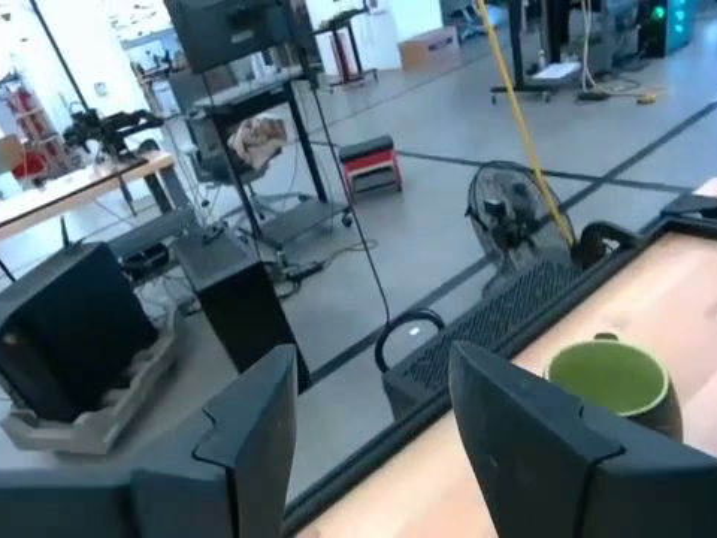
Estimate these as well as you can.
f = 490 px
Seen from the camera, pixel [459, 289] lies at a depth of 229 centimeters.
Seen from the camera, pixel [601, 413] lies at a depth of 7 centimeters.
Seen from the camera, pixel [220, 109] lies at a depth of 269 centimeters.
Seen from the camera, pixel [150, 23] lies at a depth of 404 centimeters.
